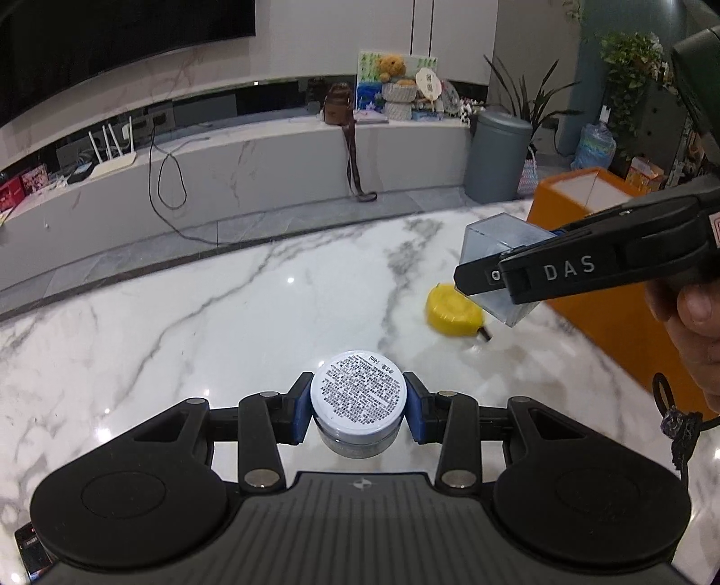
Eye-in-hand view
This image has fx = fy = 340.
How far into the scene is the point at (148, 261), counting from the camera?
[1] 40 inches [2] 25 inches
1
Compute the depth difference, the point at (112, 155) minus the point at (353, 420).
[1] 9 inches [2] 33 inches [3] 64 inches [4] 17 inches
2
How far does the point at (352, 86) lie from the point of view of this shot?
[1] 10 inches [2] 50 inches [3] 23 inches [4] 5 inches
2
Depth check: which is nearer the camera, the point at (388, 96) or the point at (122, 224)?
[1] the point at (388, 96) [2] the point at (122, 224)
2
camera to the point at (205, 244) distance pls
[1] 29 inches [2] 20 inches [3] 43 inches [4] 14 inches
3
Distance of the point at (122, 224) relative to the point at (353, 420)?
[1] 52 inches [2] 76 inches
1
Give an estimate of the distance between the point at (352, 86) and the point at (205, 244).
[1] 64 inches [2] 36 inches
2
